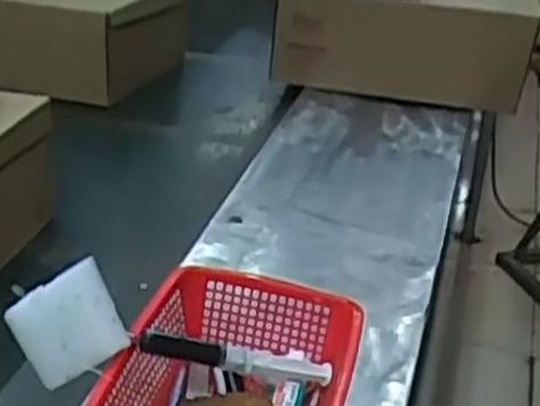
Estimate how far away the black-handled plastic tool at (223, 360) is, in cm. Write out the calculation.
Edges: (137, 339), (332, 378)
Actual size across the line of sight ≈ 14.1 cm
Size in the image = √((332 − 137)² + (378 − 339)²) = 199 px
Focal length ≈ 880 px
Depth = focal length × actual size ÷ size in the image = 880 × 14.1 ÷ 199 = 62.4 cm
